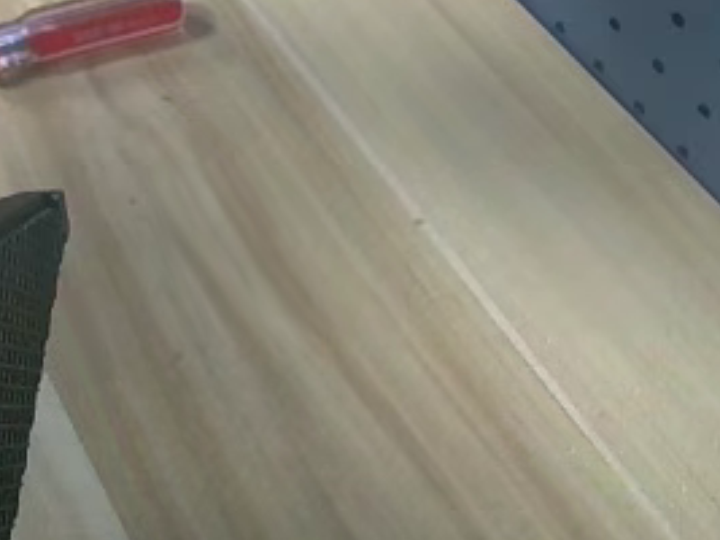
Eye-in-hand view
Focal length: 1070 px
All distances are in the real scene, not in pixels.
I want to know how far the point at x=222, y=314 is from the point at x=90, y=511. Close to 2.9 inches.
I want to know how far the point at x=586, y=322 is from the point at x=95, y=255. Close to 6.5 inches.
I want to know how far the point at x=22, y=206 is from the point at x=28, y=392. Close to 0.7 inches.
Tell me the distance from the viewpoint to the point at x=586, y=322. It's about 14.1 inches away.
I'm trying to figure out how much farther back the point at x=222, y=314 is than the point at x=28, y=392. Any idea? Roughly 10.1 inches farther from the camera.
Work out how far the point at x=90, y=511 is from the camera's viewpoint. 12.5 inches from the camera.
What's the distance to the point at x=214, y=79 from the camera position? It's 15.8 inches away.
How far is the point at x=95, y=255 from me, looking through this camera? Close to 14.1 inches.
